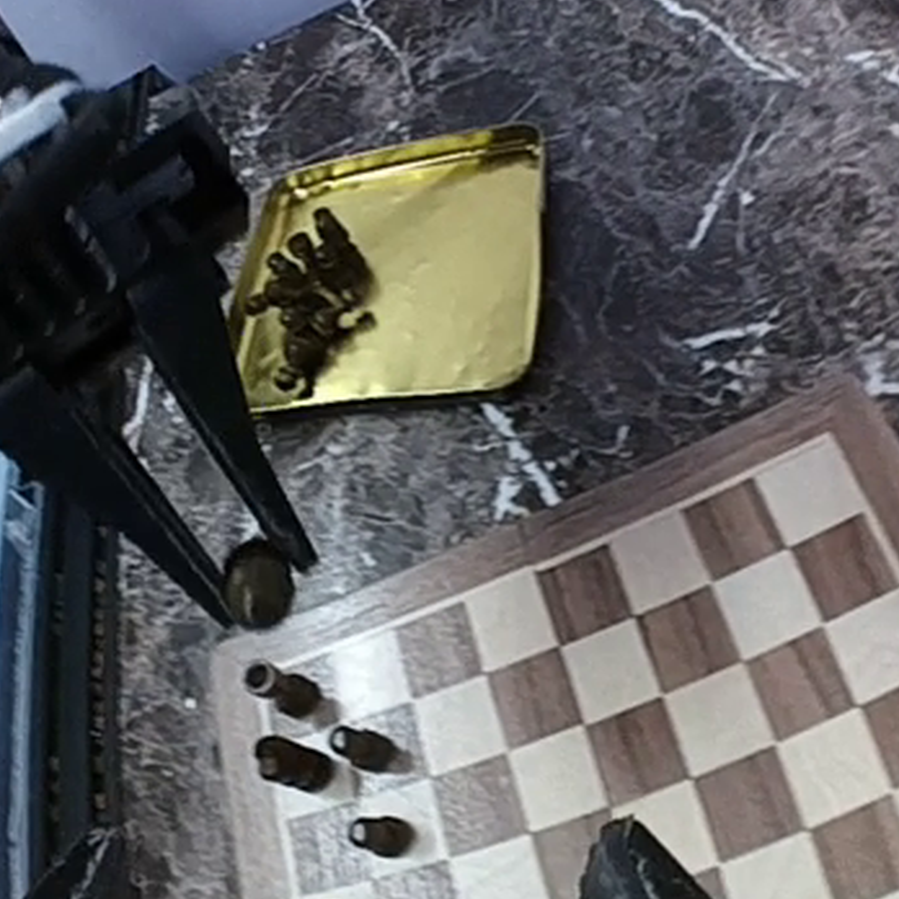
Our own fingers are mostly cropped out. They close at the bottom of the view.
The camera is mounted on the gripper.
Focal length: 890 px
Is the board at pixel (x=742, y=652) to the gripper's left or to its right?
I'm going with right.

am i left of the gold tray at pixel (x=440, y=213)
yep

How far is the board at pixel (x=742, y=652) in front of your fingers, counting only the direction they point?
The board at pixel (x=742, y=652) is 5.9 inches ahead.

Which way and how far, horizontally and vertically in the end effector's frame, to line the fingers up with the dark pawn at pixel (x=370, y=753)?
Aligning the claw with the dark pawn at pixel (x=370, y=753) in gripper coordinates takes 0.1 inches right and 5.9 inches down.

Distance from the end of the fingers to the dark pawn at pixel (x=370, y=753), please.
8.6 inches, roughly.

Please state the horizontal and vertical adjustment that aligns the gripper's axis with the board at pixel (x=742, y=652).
To center the board at pixel (x=742, y=652) on the tool axis, the gripper moves 5.0 inches right and 3.9 inches down.

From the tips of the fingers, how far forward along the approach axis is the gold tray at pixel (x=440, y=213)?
The gold tray at pixel (x=440, y=213) is 16.4 inches ahead.

